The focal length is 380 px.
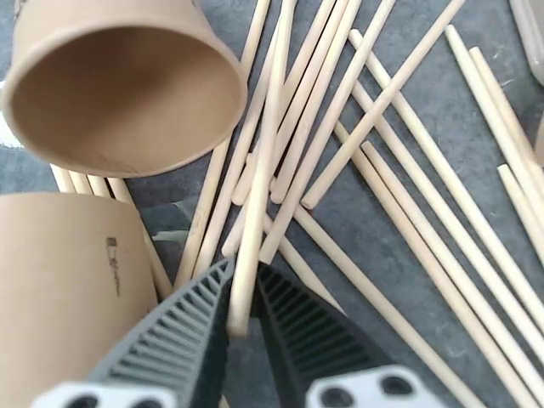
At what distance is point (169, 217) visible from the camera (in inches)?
6.25

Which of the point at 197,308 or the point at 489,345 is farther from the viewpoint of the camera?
the point at 489,345

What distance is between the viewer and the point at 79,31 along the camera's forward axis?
9.1 centimetres

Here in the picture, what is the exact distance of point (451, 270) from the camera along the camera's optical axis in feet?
0.49

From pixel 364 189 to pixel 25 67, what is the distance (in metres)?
0.13

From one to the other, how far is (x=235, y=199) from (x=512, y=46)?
0.510 ft

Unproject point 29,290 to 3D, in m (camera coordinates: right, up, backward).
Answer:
(-0.053, -0.019, -0.085)

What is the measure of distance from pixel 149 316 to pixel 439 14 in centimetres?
19.3

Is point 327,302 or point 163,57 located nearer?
point 327,302

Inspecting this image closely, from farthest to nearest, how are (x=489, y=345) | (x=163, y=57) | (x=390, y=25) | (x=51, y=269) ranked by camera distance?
(x=390, y=25), (x=163, y=57), (x=489, y=345), (x=51, y=269)

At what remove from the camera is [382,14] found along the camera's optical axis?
18.2 cm

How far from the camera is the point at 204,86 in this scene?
15.8 centimetres

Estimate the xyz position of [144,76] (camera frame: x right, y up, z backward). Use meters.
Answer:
(-0.056, 0.057, -0.171)

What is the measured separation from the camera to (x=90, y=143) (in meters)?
0.15

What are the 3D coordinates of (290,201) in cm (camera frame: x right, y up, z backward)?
(0.8, 0.1, -15.1)

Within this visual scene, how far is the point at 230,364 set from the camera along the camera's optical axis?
143mm

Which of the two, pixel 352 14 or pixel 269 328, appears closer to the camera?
pixel 269 328

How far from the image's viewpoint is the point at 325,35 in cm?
17.8

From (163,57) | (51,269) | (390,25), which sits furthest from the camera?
(390,25)

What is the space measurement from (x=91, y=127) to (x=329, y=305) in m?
0.12

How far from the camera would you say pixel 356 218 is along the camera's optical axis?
6.34 inches

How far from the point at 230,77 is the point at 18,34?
0.207 ft

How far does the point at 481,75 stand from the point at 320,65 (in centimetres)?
7.5
